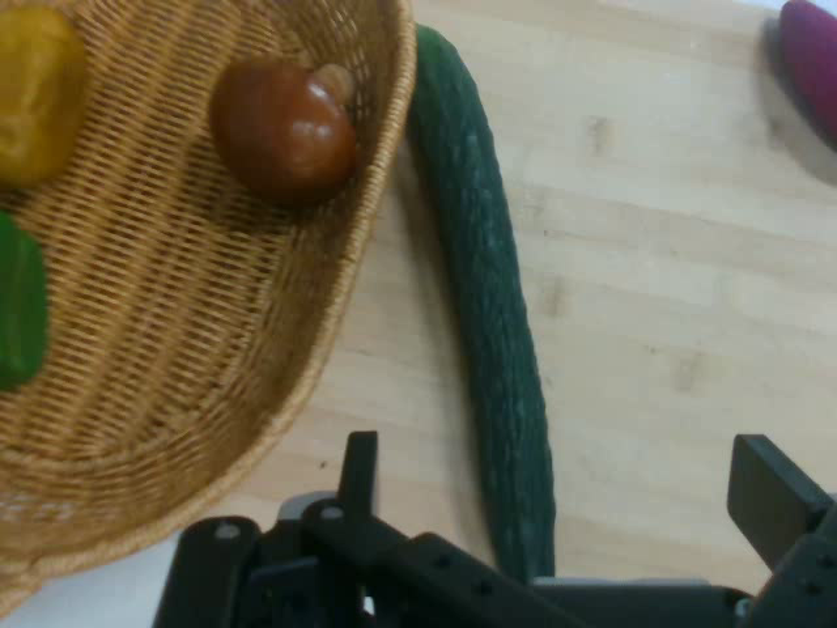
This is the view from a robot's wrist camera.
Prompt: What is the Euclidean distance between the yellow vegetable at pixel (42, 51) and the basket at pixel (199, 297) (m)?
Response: 0.135 metres

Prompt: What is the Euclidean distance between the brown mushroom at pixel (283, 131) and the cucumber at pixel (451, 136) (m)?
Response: 0.086 metres

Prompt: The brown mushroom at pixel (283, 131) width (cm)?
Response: 6.8 centimetres

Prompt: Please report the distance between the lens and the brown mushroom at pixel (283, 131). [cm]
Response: 35.6 centimetres

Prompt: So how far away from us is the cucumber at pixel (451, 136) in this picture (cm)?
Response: 39.4 centimetres

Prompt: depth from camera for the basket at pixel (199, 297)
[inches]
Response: 15.6 inches

